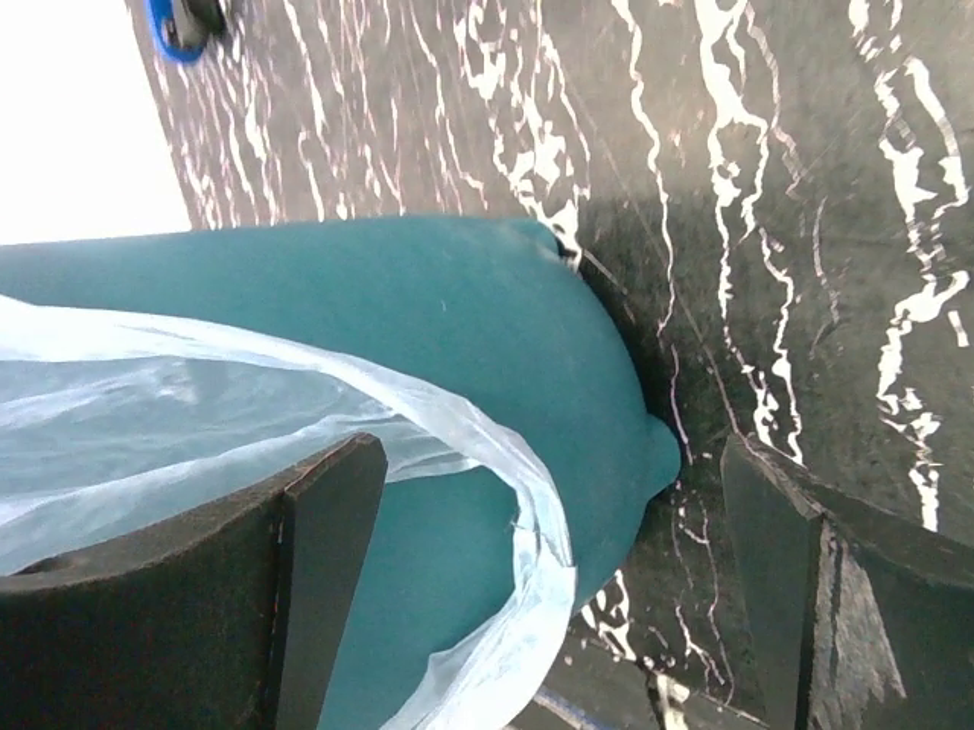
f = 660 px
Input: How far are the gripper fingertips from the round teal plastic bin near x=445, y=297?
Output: 9.6 cm
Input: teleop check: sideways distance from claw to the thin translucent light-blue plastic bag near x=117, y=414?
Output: 9.2 cm left
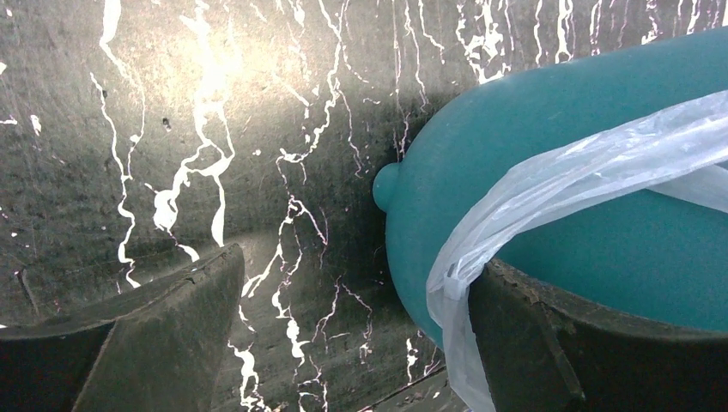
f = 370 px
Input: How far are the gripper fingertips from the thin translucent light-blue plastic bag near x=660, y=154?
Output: 10.5 cm
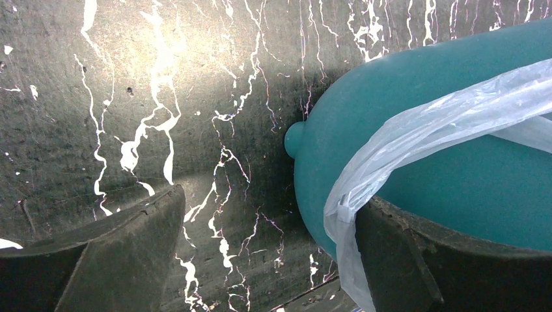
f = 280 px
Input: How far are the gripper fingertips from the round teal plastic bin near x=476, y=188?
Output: 9.4 cm
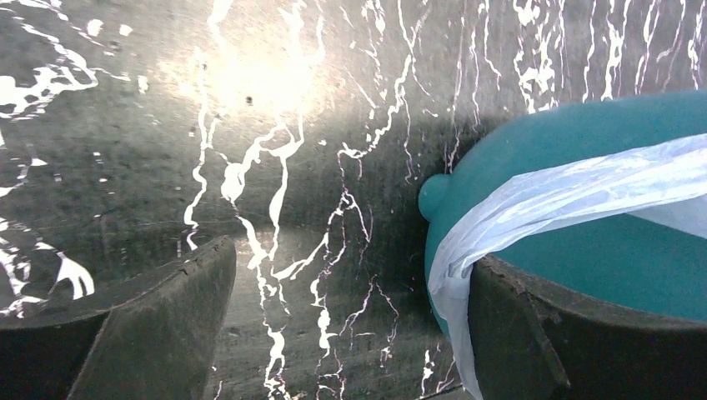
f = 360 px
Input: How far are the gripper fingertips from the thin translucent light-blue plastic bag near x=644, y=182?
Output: 10.4 cm
